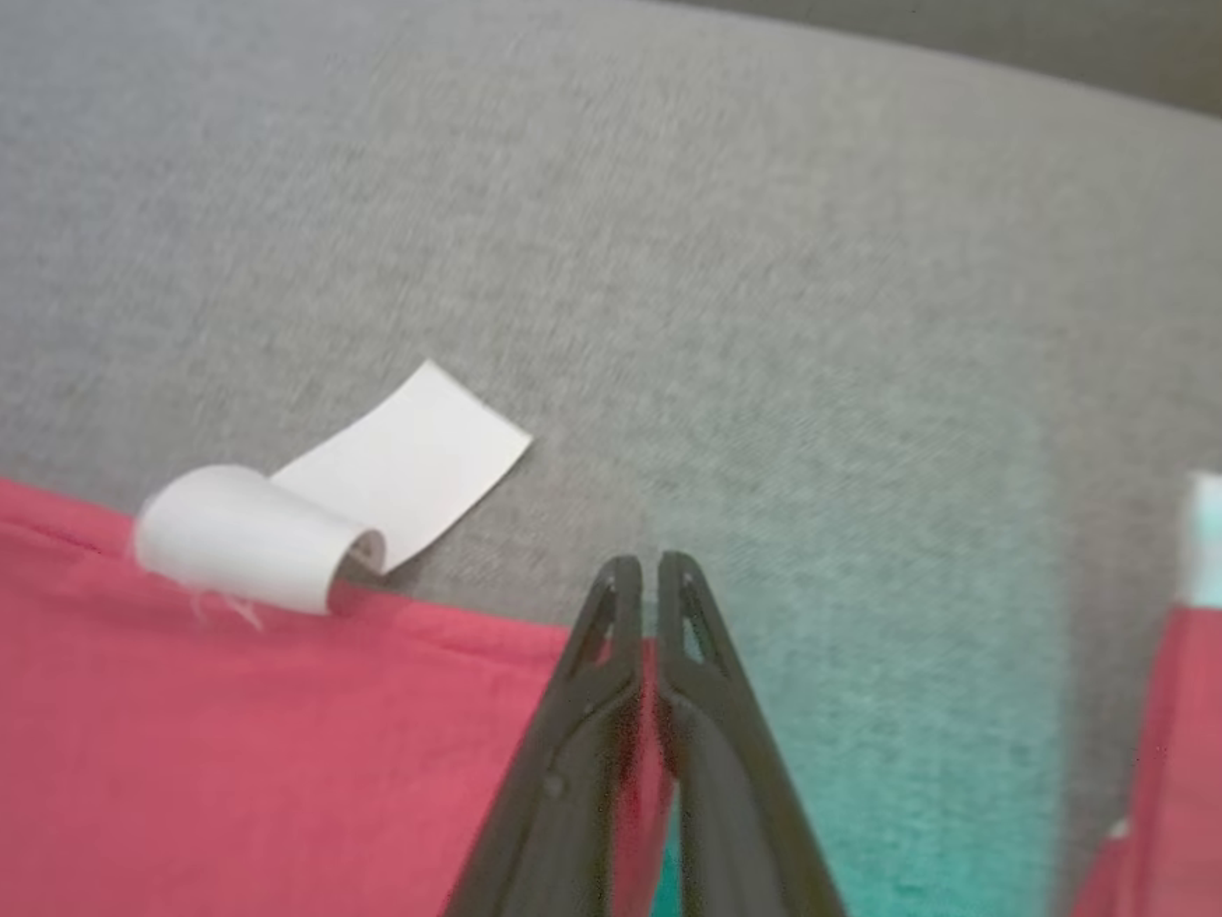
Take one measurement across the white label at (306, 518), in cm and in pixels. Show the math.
Actual size ≈ 5.5 cm
Edges: (176, 579), (512, 423)
Size in pixels = √((512 - 176)² + (579 - 423)²) = 370 px
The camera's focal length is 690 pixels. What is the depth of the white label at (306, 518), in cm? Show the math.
Depth = focal length · actual size / size in pixels = 690 · 5.5 / 370 = 10.3 cm
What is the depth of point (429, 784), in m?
0.093
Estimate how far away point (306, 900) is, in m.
0.086
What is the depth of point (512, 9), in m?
0.172
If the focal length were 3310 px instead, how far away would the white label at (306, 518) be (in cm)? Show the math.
Depth = focal length · actual size / size in pixels = 3310 · 5.5 / 370 = 49.2 cm
